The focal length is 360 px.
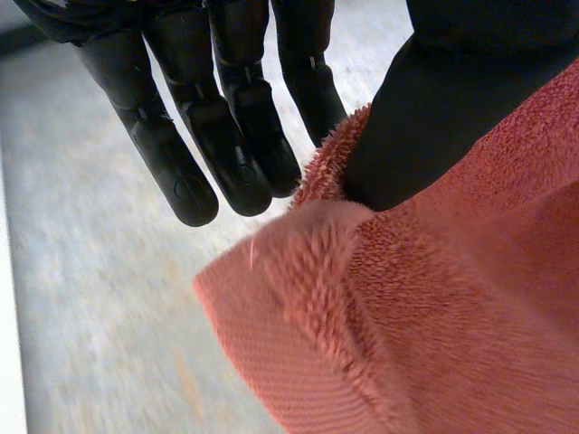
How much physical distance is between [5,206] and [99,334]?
408 mm

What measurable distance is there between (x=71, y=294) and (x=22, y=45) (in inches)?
38.84

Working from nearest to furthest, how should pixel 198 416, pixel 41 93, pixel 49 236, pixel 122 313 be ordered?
pixel 198 416, pixel 122 313, pixel 49 236, pixel 41 93

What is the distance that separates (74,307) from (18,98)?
727 mm

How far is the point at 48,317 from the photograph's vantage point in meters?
0.59

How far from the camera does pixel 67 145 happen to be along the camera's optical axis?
0.84 meters

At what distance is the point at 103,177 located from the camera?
0.77 m

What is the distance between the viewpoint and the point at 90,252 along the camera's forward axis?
2.166 ft

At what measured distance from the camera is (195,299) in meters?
0.58

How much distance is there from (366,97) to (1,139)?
2.974 ft

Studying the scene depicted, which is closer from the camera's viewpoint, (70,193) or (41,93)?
(70,193)

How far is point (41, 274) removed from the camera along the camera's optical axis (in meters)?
0.65

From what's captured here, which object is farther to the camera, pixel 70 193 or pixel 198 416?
pixel 70 193

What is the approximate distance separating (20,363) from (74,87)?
755 millimetres

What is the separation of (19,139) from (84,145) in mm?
190

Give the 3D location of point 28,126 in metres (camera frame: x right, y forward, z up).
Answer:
(-0.668, 0.898, 0.240)

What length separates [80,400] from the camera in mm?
516

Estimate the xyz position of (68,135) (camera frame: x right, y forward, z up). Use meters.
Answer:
(-0.543, 0.862, 0.208)

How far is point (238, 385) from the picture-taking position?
19.83 inches

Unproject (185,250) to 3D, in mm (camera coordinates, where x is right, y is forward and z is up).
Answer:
(-188, 640, -56)

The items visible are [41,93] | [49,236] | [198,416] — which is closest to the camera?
[198,416]

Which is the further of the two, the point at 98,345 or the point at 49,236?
the point at 49,236

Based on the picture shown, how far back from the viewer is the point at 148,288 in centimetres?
60.5
